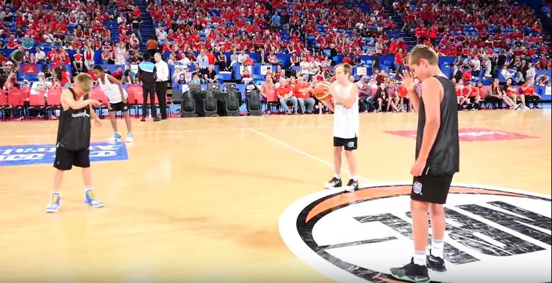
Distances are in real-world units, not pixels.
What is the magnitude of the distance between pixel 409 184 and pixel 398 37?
20.7 m

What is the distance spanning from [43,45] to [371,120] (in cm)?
1113

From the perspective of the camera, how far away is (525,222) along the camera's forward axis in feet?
15.3

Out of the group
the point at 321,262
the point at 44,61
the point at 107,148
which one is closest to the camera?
the point at 321,262

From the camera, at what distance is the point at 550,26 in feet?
5.17

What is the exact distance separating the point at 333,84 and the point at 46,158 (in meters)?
4.96

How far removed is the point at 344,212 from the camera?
5.14 m

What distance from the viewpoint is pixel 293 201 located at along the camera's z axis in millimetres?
5625

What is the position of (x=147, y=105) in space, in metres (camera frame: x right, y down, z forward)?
(-3.78, -1.07, 15.36)

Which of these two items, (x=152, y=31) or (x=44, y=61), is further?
(x=152, y=31)

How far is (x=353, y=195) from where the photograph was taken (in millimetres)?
5820

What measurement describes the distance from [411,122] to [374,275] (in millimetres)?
10659

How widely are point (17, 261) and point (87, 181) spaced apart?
5.39 feet

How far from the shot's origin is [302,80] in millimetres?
16516

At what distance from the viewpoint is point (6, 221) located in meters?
4.94

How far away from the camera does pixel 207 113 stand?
1504 cm

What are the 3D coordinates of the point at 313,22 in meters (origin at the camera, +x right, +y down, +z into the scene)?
(1.74, -5.47, 24.00)

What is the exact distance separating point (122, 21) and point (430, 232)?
1836 centimetres

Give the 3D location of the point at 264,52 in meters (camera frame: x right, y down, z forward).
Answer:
(-0.44, -3.29, 19.39)

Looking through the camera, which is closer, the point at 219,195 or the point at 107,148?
the point at 219,195

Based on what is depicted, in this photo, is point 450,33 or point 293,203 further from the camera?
point 450,33

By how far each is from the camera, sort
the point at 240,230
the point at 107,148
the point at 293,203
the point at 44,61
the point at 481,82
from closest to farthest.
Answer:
the point at 240,230
the point at 293,203
the point at 107,148
the point at 44,61
the point at 481,82

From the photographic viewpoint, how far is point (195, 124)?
13.1m
